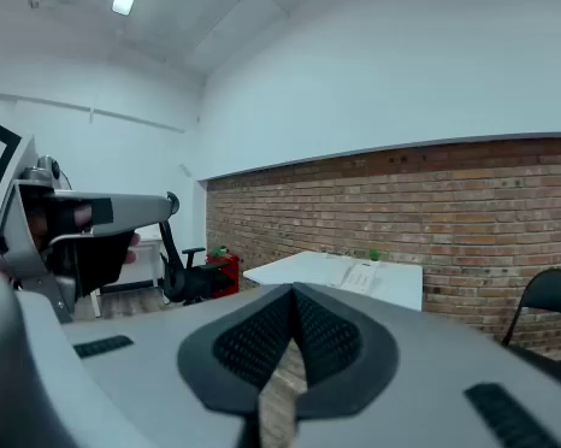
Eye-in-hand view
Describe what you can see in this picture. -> A gripper with dark, textured fingertips is in front of a room with a white table, a brick wall below a white upper wall, some dark chairs, and a hand holding a grey device on the left.
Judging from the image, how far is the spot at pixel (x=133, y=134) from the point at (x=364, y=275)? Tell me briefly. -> Straight line: 2.7 m.
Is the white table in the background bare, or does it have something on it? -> It has something on it
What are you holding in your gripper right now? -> Nothing, there is no object between the gripper's fingertips.
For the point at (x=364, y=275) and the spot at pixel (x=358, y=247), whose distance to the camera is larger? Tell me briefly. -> That would be the spot at pixel (x=358, y=247).
